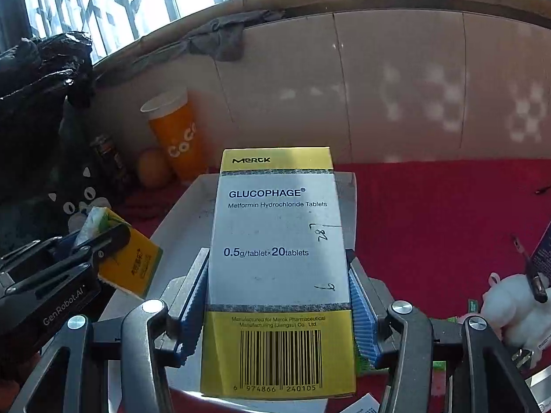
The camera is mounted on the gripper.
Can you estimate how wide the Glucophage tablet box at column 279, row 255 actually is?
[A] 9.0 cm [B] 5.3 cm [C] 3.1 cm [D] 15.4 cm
[B]
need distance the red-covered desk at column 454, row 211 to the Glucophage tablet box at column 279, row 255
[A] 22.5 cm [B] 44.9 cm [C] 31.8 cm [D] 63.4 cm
[C]
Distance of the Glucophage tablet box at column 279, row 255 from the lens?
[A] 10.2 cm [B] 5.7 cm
[A]
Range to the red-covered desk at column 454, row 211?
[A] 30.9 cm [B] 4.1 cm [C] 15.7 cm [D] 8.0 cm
[A]
